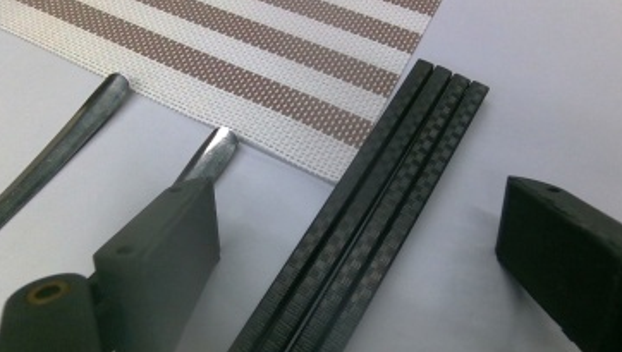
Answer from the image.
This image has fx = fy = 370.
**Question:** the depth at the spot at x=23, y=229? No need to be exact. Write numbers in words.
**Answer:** Four inches.

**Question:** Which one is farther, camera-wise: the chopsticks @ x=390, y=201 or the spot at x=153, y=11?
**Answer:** The spot at x=153, y=11.

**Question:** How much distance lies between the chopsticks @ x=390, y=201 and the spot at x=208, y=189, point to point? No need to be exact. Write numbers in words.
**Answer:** Two inches.

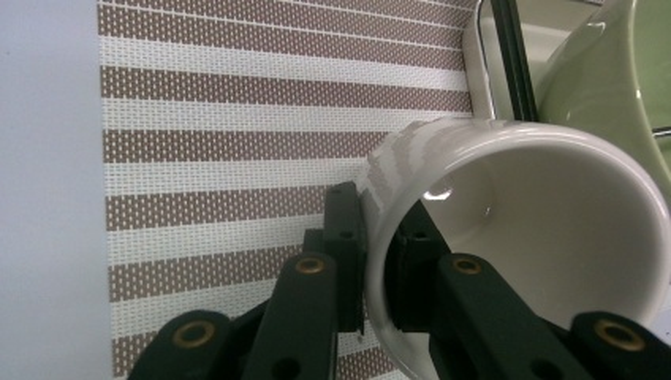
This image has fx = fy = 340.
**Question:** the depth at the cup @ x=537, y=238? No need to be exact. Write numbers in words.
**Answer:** Five inches.

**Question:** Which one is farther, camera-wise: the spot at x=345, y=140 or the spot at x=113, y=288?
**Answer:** The spot at x=345, y=140.

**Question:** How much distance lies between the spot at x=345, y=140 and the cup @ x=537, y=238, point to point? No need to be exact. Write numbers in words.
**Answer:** Three inches.

